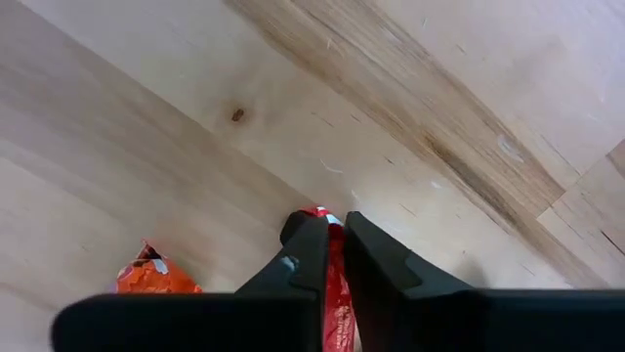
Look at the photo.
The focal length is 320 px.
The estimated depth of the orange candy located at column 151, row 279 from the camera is 100 millimeters.
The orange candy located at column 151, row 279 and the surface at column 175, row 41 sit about 72 millimeters from each other.
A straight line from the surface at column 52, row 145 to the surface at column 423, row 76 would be 114 millimeters long.
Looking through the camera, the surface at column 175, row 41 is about 87 millimeters away.
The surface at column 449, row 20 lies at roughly 90 millimeters from the camera.
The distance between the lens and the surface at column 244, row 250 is 113 millimeters.
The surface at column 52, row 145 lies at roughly 95 millimeters from the camera.
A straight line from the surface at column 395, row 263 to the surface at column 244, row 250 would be 61 millimeters long.
